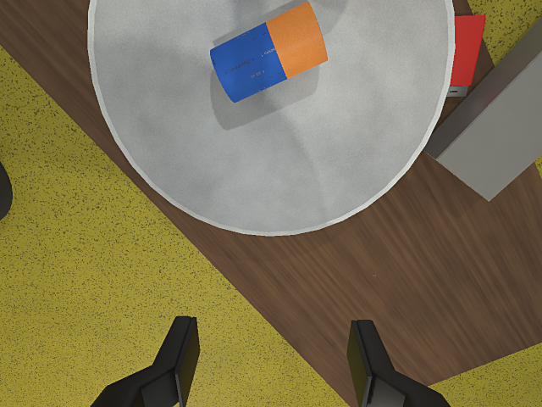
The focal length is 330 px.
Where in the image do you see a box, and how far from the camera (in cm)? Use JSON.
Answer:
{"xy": [496, 122], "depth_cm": 19.7}

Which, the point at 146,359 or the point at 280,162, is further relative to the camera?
the point at 146,359

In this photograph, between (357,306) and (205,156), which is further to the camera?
(357,306)

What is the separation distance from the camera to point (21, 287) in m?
0.306

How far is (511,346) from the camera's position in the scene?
31.6cm

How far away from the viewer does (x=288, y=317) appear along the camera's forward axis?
31.0 centimetres

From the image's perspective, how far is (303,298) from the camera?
0.299 metres

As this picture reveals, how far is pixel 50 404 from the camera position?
38.2 cm

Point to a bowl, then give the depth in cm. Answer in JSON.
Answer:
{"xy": [282, 131], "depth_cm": 22.9}

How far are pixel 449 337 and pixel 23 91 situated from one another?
411 millimetres

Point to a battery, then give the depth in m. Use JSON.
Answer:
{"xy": [269, 52], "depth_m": 0.176}

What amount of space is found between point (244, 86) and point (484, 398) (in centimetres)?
40.5

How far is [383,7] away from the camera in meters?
0.178

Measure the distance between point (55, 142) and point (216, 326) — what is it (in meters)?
0.212

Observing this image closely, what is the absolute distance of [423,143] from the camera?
0.177 metres

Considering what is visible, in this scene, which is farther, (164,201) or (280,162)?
(164,201)

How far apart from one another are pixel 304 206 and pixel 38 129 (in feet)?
0.664

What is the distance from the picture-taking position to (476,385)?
0.342 metres

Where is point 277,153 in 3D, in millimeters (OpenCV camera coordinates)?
(5, -36, 232)

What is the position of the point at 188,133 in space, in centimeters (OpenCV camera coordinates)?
(-5.5, -4.7, 21.7)
